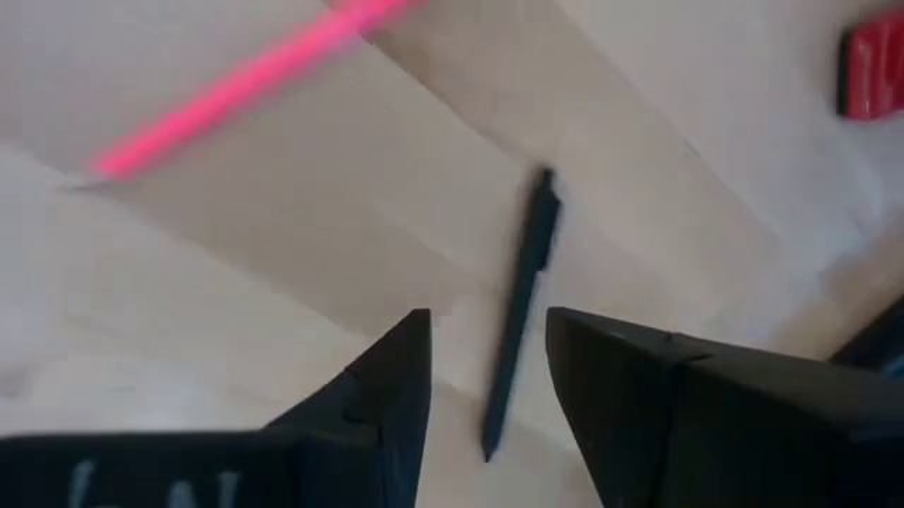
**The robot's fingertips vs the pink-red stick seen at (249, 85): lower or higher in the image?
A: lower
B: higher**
A: lower

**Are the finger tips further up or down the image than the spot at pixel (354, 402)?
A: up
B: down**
A: up

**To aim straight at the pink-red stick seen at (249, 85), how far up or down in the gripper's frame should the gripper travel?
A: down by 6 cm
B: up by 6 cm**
B: up by 6 cm

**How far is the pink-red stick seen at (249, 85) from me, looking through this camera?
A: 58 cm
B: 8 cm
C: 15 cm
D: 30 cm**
C: 15 cm

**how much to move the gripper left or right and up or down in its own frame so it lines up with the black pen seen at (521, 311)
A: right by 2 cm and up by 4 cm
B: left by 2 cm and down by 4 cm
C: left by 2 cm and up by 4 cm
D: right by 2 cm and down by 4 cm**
D: right by 2 cm and down by 4 cm

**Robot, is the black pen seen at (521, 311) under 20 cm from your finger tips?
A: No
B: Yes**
B: Yes

